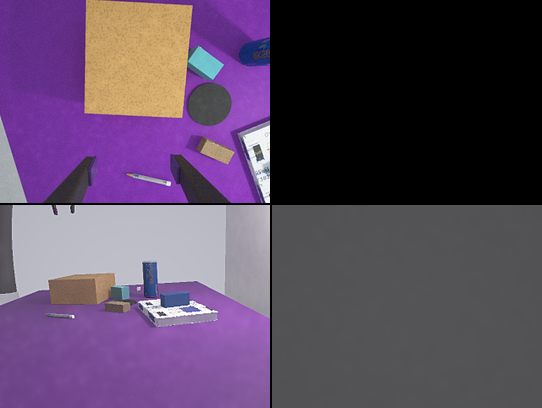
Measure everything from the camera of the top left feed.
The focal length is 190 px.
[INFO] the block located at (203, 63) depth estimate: 38.8 cm.
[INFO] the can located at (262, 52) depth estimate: 35.3 cm.
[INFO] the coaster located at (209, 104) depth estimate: 44.4 cm.
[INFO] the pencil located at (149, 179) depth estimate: 46.0 cm.
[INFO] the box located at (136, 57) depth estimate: 34.1 cm.
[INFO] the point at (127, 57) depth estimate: 34.0 cm.
